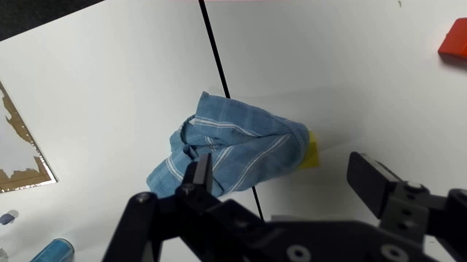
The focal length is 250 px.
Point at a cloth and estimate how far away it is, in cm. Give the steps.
Pixel: (251, 149)
Edge pixels: (169, 139), (280, 176)
Size in the image = sqrt((280 - 169)^2 + (176 - 139)^2) = 117 px
Real size ≈ 21.8 cm
Depth = focal length * real size / size in the image = 250 * 21.8 / 117 = 46.6 cm
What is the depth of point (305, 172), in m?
0.499
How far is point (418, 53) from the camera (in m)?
0.393
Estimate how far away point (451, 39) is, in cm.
36.8
